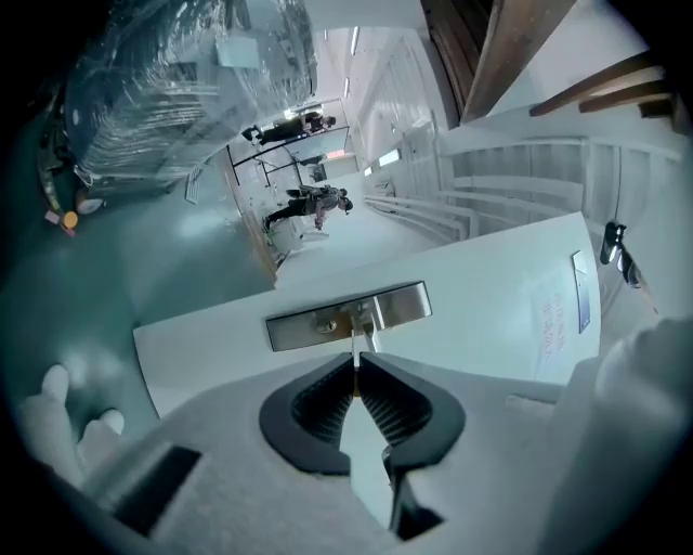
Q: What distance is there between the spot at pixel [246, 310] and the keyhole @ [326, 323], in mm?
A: 185 millimetres
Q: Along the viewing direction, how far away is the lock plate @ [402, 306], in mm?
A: 290 millimetres
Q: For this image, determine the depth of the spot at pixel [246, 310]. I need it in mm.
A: 323 millimetres
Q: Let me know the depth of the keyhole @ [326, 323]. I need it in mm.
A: 298 millimetres
